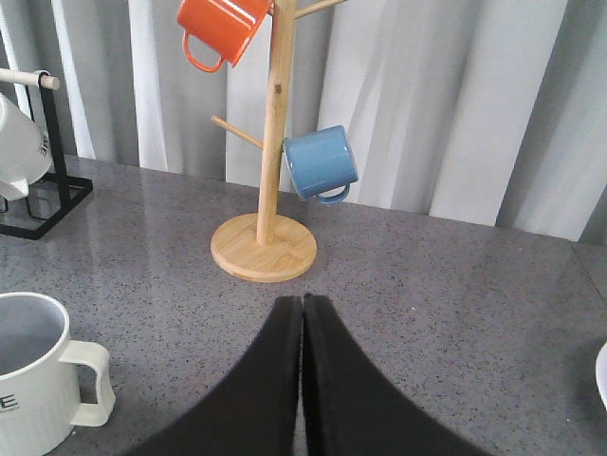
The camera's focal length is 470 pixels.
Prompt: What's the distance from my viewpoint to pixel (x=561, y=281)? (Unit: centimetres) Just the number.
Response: 60

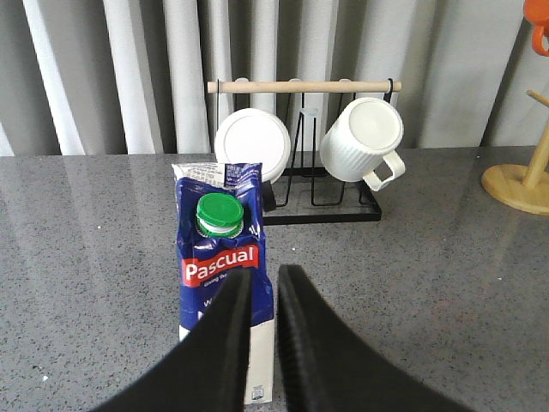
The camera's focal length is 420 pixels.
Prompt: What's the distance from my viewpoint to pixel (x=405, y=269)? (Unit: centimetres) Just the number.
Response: 51

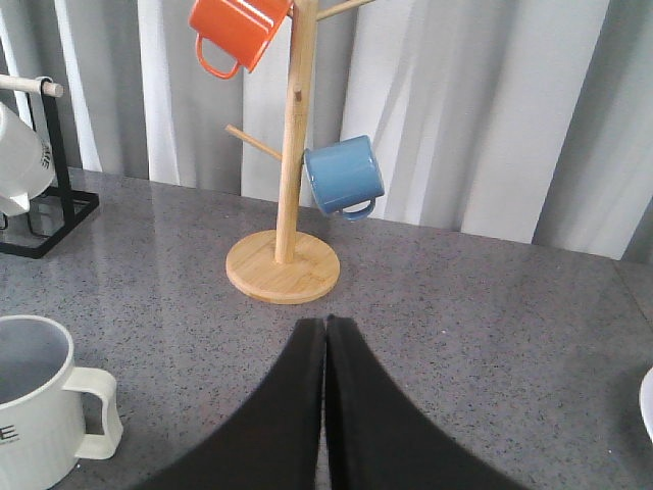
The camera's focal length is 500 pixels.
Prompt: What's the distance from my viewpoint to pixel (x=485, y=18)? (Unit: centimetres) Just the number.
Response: 57

